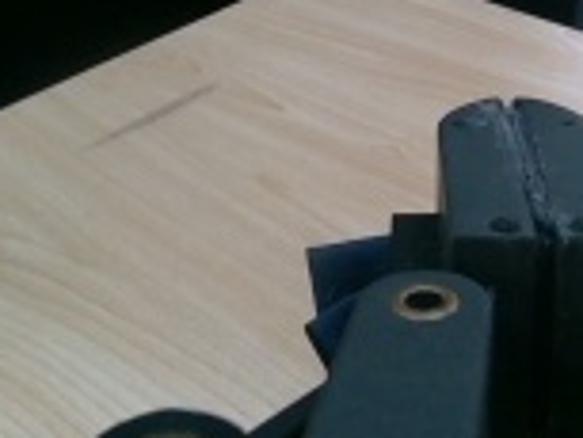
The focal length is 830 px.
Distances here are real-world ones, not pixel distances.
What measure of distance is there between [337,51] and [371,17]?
0.055m

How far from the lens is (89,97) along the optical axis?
0.505 m

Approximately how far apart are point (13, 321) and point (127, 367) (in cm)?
5.8

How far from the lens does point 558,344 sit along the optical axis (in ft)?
0.261

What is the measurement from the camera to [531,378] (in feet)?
0.276

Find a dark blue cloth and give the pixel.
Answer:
(352, 276)

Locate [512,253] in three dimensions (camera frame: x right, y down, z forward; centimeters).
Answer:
(2.1, 0.3, 7.9)

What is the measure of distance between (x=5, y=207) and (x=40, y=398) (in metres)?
0.126

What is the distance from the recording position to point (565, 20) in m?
1.561

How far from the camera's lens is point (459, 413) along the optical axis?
0.058m

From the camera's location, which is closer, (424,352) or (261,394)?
(424,352)

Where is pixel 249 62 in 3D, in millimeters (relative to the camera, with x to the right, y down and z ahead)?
(-25, -98, 524)

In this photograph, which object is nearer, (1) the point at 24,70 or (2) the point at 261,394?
(2) the point at 261,394

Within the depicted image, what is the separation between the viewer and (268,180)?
427mm

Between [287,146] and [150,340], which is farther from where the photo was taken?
[287,146]

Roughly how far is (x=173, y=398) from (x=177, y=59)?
0.268 metres

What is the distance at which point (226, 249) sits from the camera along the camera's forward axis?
39.1cm

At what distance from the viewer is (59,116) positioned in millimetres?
493
